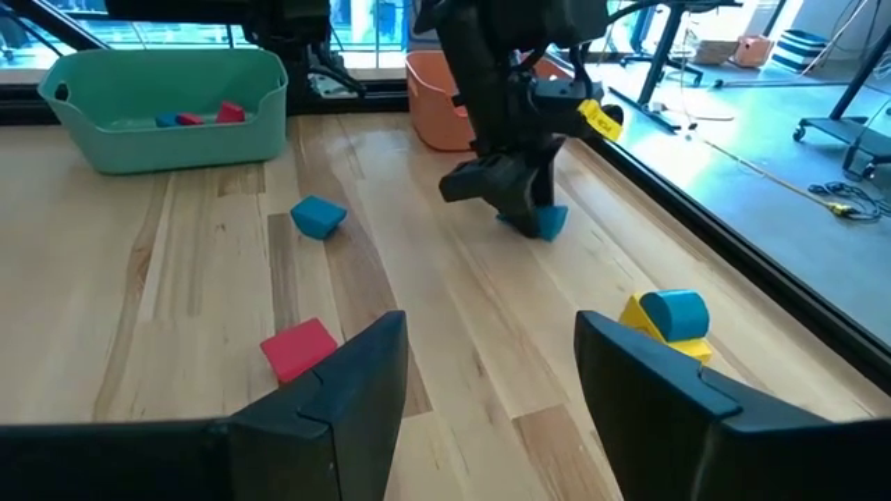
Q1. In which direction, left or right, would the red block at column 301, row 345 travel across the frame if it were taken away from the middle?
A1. left

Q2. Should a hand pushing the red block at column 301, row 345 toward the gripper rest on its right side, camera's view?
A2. no

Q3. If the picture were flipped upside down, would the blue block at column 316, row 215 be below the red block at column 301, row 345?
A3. yes

